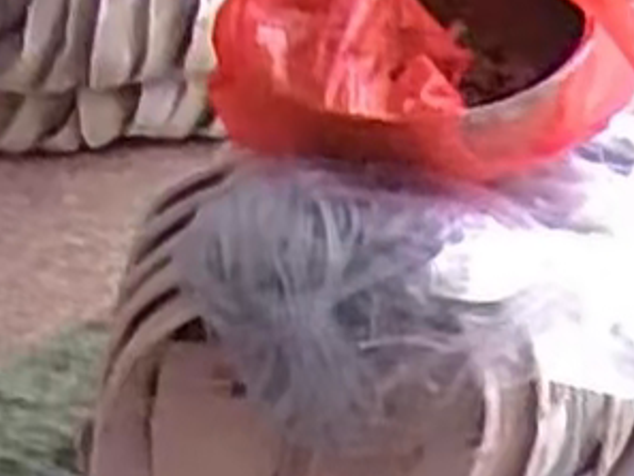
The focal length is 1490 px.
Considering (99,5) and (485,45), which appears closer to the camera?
(485,45)

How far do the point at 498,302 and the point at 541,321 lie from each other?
0.031 meters

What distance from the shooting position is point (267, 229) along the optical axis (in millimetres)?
836

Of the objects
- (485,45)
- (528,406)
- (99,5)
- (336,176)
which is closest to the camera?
(528,406)

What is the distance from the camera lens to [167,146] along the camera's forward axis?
148.7cm

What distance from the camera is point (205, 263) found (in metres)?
0.840

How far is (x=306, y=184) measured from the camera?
0.862m

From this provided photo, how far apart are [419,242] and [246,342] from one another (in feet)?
0.381

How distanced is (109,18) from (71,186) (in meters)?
0.179

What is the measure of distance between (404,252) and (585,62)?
0.210m

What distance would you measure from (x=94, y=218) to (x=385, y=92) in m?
0.573

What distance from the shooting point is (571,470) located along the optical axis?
0.800m

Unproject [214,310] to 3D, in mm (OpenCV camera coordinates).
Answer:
(-57, 41, 843)

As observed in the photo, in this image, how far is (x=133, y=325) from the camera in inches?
35.46

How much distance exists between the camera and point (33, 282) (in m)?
1.322

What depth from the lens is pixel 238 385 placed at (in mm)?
897

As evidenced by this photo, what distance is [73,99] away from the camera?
4.816ft

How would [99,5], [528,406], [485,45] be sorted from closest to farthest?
[528,406], [485,45], [99,5]

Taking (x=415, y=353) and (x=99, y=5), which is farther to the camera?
(x=99, y=5)

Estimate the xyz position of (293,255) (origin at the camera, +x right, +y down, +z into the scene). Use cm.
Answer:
(-1.3, 1.0, 83.5)

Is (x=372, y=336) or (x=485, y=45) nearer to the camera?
(x=372, y=336)

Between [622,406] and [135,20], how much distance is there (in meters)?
0.687

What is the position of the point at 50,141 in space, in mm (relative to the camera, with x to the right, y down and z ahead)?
(-252, -91, 1462)
